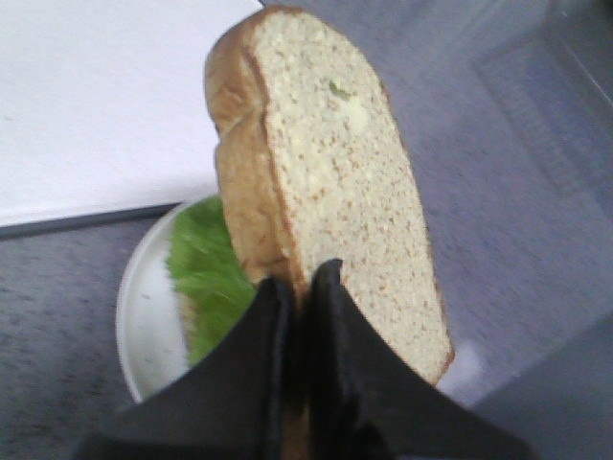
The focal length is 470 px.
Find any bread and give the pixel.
column 329, row 182
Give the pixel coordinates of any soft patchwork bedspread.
soft patchwork bedspread not visible
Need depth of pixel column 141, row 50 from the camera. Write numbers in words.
three hundred sixty-four millimetres
